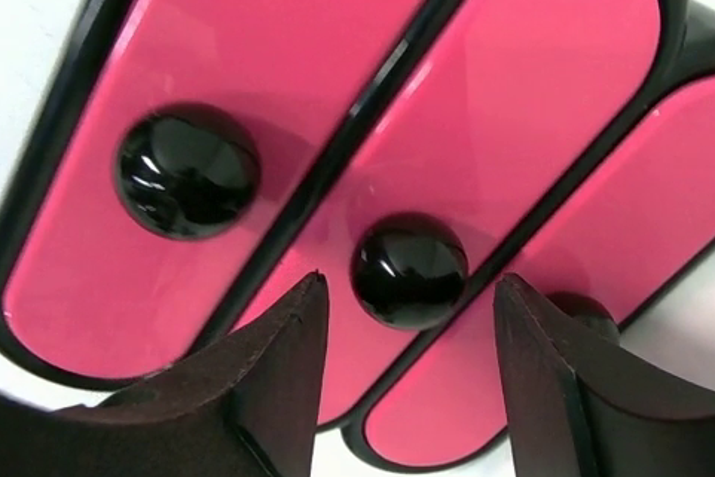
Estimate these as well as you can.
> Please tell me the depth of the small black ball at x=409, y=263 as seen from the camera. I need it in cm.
14.5
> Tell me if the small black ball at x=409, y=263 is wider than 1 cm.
yes
